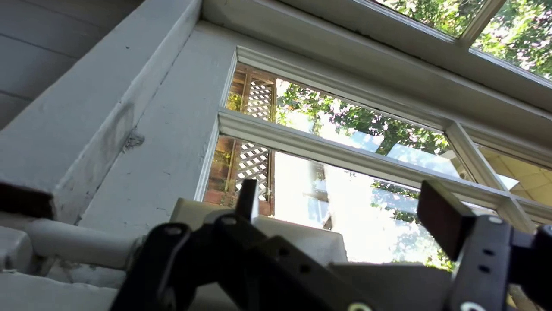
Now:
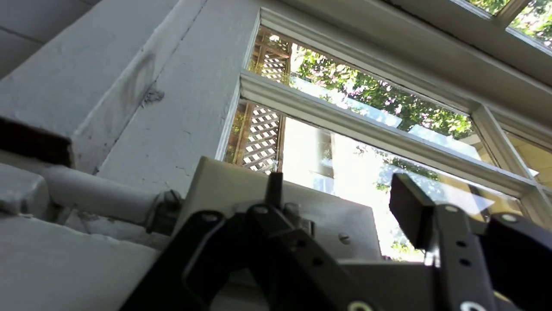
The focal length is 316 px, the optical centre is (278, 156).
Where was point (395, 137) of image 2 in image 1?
[370, 160]
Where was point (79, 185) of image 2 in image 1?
[61, 236]
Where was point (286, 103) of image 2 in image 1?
[263, 135]
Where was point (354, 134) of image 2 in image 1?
[332, 160]
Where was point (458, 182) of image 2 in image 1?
hidden
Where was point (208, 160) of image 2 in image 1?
[185, 201]
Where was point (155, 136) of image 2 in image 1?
[136, 179]
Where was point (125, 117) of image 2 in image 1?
[106, 164]
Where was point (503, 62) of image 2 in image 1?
[470, 80]
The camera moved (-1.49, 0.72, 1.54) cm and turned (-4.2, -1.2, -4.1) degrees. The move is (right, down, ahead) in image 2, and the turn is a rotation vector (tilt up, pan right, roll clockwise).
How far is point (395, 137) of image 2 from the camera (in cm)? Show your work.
In image 1: (370, 160)
Lens distortion: small
With the camera's turn undone = (370, 160) rotated by (4.2, 1.2, 4.1) degrees = (378, 144)
Parallax in x = 378 − 395 = -17 px
Pixels from centre = 378 − 278 = 100 px
Depth = (focal length × move right − pixels from centre × move ahead) ÷ parallax = (316 × (-1.49) − 100 × 1.54) ÷ (-17) = (-470.84 − 154) ÷ (-17) = -624.84 ÷ (-17) = 36.8 cm
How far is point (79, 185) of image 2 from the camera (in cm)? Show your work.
In image 1: (61, 236)
Lens distortion: small
With the camera's turn undone = (61, 236) rotated by (4.2, 1.2, 4.1) degrees = (69, 196)
Parallax in y = 196 − 185 = 11 px
Pixels from centre = 196 − 156 = 40 px
Depth = (focal length × move down − pixels from centre × move ahead) ÷ parallax = (316 × 0.72 − 40 × 1.54) ÷ 11 = (227.52 − 61.6) ÷ 11 = 165.92 ÷ 11 = 15.1 cm
